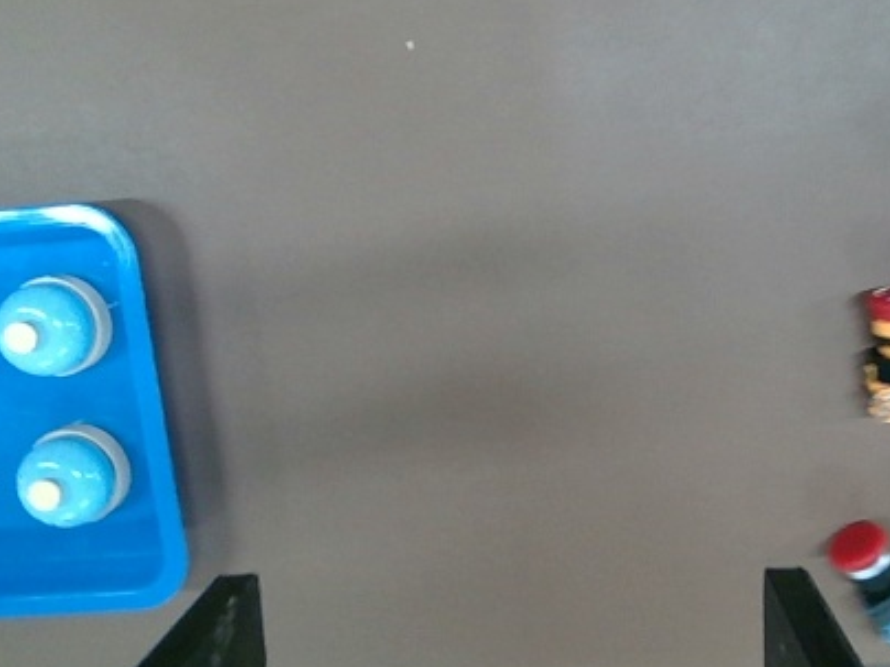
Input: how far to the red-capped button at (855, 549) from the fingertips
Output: 16 in.
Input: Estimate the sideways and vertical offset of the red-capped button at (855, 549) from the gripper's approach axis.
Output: 7 in right / 6 in down.
